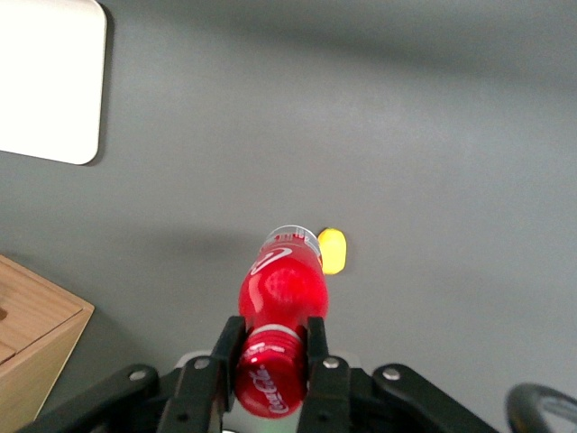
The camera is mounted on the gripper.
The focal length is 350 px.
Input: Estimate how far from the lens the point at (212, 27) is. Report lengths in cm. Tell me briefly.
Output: About 55.5 cm.
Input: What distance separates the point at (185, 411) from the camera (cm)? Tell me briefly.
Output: Estimated at 8.0 cm.
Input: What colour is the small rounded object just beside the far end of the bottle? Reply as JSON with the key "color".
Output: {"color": "yellow"}
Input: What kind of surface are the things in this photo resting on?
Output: They are on a plain, smooth grey surface.
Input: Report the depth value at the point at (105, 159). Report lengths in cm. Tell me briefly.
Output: Around 59.7 cm.
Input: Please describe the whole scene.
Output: A black gripper reaches in from the bottom of the view, with a red bottle with white lettering between its fingers. A small yellow object sits by the far end of the bottle, on a plain grey surface. A white panel with rounded corners is at the upper left, and part of a light wooden box-like object is at the lower left.
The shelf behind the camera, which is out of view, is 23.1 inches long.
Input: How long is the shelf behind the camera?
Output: 23.1 inches
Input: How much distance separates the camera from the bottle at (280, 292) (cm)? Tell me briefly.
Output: The bottle at (280, 292) sits about 16.0 cm away.
